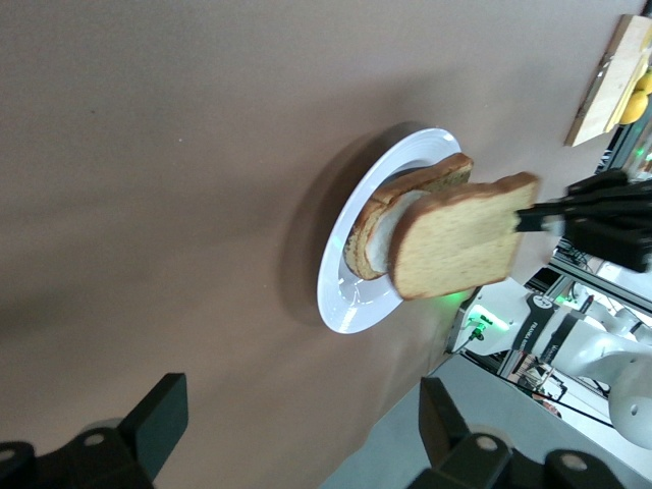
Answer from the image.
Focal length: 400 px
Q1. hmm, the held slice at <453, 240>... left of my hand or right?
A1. right

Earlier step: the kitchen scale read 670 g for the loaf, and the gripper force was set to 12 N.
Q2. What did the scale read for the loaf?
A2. 670 g

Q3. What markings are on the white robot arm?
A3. The white robot arm has dark bands around it.

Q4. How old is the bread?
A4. The photo can't show how old the bread is.

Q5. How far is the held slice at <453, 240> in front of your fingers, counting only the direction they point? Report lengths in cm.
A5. 19

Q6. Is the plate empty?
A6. No, there is food on the plate.

